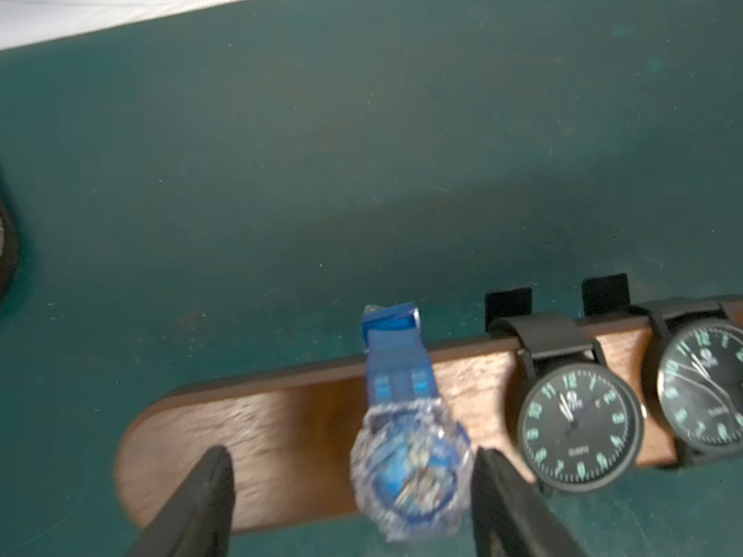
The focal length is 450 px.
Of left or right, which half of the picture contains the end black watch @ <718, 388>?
right
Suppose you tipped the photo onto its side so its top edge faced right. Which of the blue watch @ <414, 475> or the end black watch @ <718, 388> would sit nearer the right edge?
the end black watch
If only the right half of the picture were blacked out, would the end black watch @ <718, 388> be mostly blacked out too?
yes
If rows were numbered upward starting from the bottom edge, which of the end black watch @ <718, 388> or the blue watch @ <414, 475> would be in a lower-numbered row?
the blue watch
